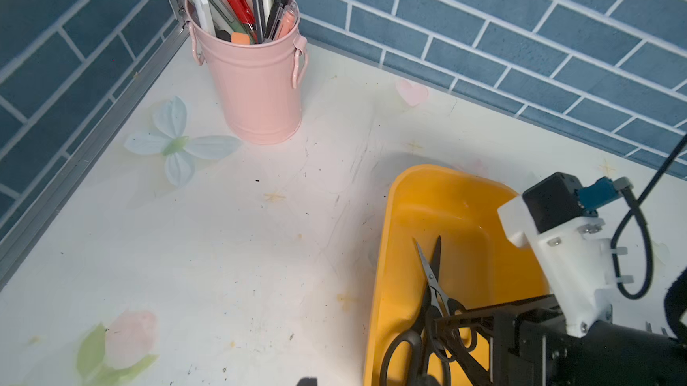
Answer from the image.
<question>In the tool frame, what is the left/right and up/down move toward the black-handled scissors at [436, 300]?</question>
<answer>right: 2.9 in, then down: 4.0 in</answer>
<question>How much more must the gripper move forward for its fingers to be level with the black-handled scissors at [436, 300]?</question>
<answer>6.0 in</answer>
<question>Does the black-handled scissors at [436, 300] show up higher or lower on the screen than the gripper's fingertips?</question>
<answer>higher</answer>
